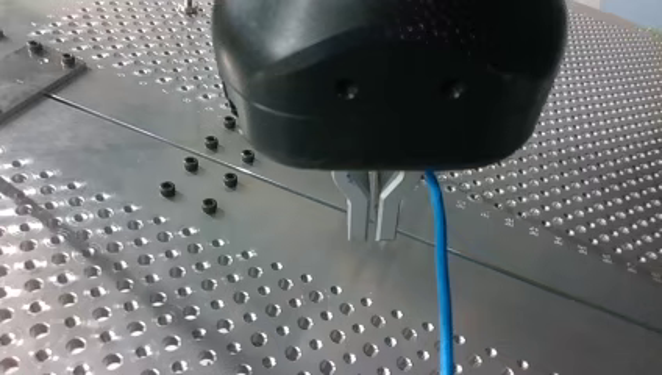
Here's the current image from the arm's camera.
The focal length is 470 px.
Prompt: what depth is pixel <96, 83> at
I need it in cm.
Response: The depth is 38.6 centimeters.

Prompt: What's the depth of pixel <508, 267> in this frame, in cm?
Response: Roughly 34.3 centimeters from the viewpoint.

Prompt: Find the depth of pixel <331, 336>. I need it in cm.
Response: Estimated at 27.4 centimeters.

Prompt: Distance of pixel <331, 336> relative to pixel <508, 267>, in cm?
Response: Estimated: 14.7 centimeters.

Prompt: Any idea how far pixel <36, 53> is from pixel <96, 83>, in cm?
Response: Looks like 5.6 centimeters.

Prompt: Pixel <60, 77> is how far from the camera, in cm?
Response: Approximately 37.4 centimeters.

Prompt: 100 centimeters — is pixel <96, 17> closer than that to the camera? Yes or no?
Response: yes

Prompt: Taking depth into account, what's the distance between pixel <96, 17> and pixel <60, 77>, in cm?
Response: approx 11.3 centimeters

